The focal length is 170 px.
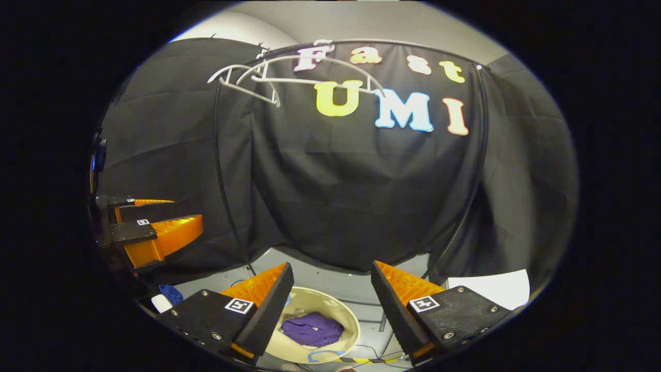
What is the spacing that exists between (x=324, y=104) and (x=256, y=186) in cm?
76.6

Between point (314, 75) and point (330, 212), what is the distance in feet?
3.419

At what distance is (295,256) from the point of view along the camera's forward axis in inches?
48.33

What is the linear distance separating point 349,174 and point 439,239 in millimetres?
952

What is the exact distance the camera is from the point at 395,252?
1.127m

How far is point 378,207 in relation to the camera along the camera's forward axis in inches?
36.35

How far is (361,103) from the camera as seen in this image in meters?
0.811

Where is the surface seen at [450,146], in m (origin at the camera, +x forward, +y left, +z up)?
(0.740, -0.674, 0.277)

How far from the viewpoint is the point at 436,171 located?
2.635 feet

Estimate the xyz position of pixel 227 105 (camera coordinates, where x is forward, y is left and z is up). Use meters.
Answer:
(0.742, 0.641, 0.591)

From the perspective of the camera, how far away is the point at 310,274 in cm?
109.1

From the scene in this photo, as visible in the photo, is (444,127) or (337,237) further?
(337,237)

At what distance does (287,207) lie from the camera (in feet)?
3.433

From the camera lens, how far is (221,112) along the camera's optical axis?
725mm

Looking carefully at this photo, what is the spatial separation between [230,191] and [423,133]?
3.928 feet

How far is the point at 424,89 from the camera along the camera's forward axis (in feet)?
2.320

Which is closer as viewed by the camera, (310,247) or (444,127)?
(444,127)

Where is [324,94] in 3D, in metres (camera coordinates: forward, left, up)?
(0.836, 0.045, 0.645)

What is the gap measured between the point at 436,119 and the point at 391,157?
0.397m

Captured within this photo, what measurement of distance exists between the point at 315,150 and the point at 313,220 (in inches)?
19.70
